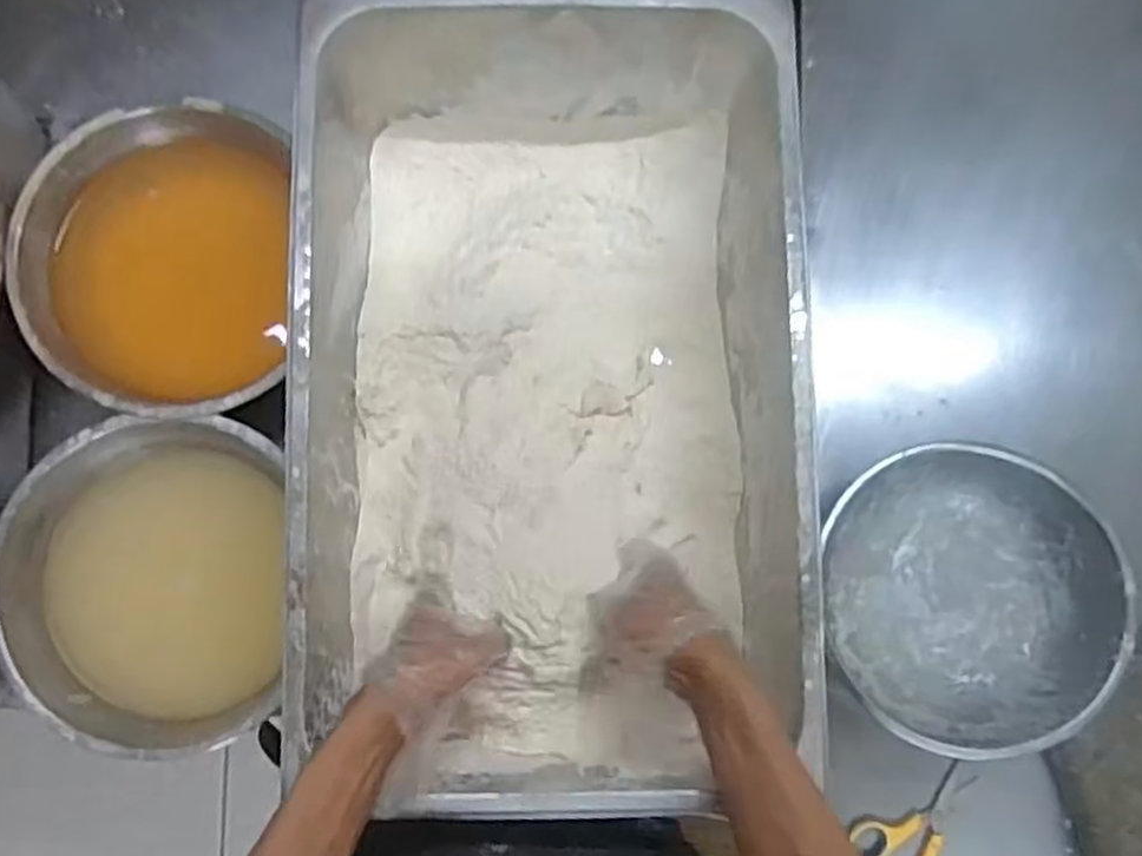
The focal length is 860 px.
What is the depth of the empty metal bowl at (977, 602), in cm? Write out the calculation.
Edges: (973, 443), (973, 762)
True size ≈ 24.1 cm
Size in the image = 762 − 443 = 319 px
Depth = focal length × true size ÷ size in the image = 860 × 24.1 ÷ 319 = 65.0 cm
